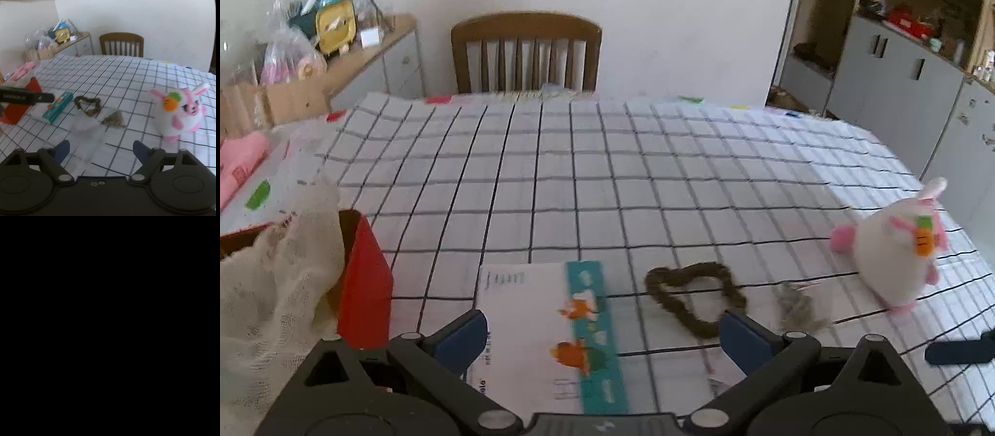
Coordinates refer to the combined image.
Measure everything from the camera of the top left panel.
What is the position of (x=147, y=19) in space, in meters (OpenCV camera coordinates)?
(0.364, -0.799, 0.867)

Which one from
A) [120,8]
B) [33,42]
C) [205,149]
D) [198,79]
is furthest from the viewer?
[120,8]

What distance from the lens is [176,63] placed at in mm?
1045

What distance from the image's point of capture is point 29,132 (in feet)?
0.89

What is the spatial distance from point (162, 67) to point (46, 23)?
46.89 inches

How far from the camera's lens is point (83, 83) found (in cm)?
41.4

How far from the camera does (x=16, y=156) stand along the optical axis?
66 mm

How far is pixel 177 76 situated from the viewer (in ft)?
1.28

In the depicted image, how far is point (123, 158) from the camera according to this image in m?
0.20

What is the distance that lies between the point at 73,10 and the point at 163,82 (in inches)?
48.81

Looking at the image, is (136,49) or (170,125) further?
(136,49)

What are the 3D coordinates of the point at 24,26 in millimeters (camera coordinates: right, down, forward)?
(-700, -720, 709)

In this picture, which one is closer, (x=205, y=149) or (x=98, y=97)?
(x=205, y=149)

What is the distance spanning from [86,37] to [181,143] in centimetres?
122.4

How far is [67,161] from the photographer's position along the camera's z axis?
21.0cm

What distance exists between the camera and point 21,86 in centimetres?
34.6

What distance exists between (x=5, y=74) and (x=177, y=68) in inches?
43.41
